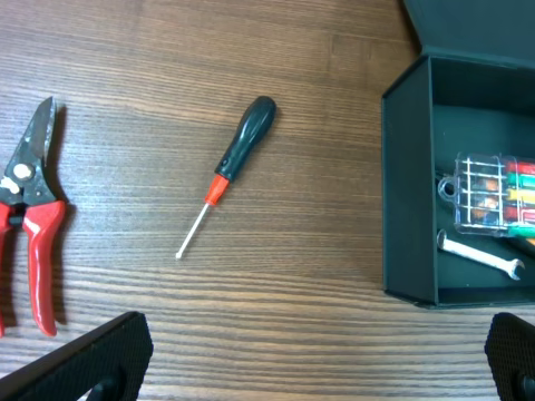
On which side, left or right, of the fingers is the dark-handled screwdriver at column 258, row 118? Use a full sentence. To reach the dark-handled screwdriver at column 258, row 118, the hand has to go left.
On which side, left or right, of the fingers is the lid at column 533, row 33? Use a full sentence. To reach the lid at column 533, row 33, the hand has to go right.
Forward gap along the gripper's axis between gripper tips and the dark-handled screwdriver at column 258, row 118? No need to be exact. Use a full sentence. Projected onto the approach axis, the distance from the fingertips to the dark-handled screwdriver at column 258, row 118 comes to 9in.
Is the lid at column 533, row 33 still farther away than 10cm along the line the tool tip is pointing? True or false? True.
